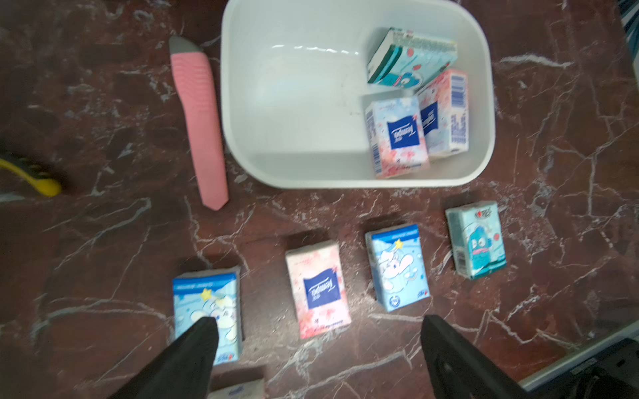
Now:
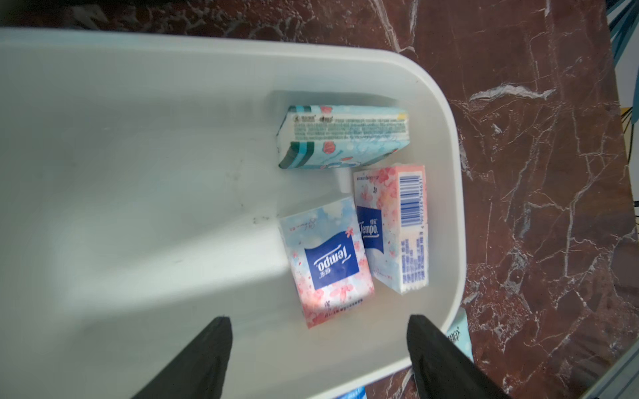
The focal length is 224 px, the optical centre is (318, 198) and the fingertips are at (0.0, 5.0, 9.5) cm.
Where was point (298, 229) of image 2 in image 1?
[384, 109]
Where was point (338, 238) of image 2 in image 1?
[408, 119]
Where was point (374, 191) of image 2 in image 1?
[432, 92]
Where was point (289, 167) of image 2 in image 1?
[375, 80]
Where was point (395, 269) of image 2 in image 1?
[446, 134]
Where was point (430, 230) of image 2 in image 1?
[470, 120]
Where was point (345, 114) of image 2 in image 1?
[420, 36]
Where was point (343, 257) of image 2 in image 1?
[410, 132]
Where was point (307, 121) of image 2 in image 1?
[399, 35]
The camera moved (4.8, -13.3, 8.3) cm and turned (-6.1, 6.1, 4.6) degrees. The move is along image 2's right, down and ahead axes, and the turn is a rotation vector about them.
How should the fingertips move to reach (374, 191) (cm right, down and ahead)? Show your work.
Match in image 1: (432, 92)
Lens distortion: small
With the camera's turn undone = (432, 92) rotated by (6.1, -6.1, -4.6) degrees = (399, 59)
Parallax in y = 59 − 191 = -132 px
Pixels from centre = 59 − 198 = -139 px
Depth = (focal length × move down − pixels from centre × move ahead) / parallax = (224 × (-13.3) − (-139) × 8.3) / (-132) = (-2979.2 − (-1153.7)) / (-132) = -1825.5 / (-132) = 13.8 cm
Right of the camera = (x − centre x) × depth / focal length = (374 − 318) × 13.8 / 224 = 3.5 cm
Down from the camera = (y − centre y) × depth / focal length = (191 − 198) × 13.8 / 224 = -0.4 cm
From the fingertips = (right, down, depth) − fingertips = (3.5, -0.4, 13.8) − (0.0, 5.0, 9.5) = (3.5, -5.4, 4.3) cm
Between the fingers? no
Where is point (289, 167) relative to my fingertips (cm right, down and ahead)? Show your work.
Match in image 1: (375, 80)
Lens distortion: small
With the camera's turn undone = (375, 80) rotated by (6.1, -6.1, -4.6) degrees = (342, 47)
Parallax in y = 47 − 167 = -120 px
Pixels from centre = 47 − 198 = -151 px
Depth = (focal length × move down − pixels from centre × move ahead) / parallax = (224 × (-13.3) − (-151) × 8.3) / (-120) = (-2979.2 − (-1253.3)) / (-120) = -1725.9 / (-120) = 14.4 cm
Right of the camera = (x − centre x) × depth / focal length = (289 − 318) × 14.4 / 224 = -1.9 cm
Down from the camera = (y − centre y) × depth / focal length = (167 − 198) × 14.4 / 224 = -2.0 cm
From the fingertips = (right, down, depth) − fingertips = (-1.9, -2.0, 14.4) − (0.0, 5.0, 9.5) = (-1.9, -7.0, 4.9) cm
Between the fingers? no
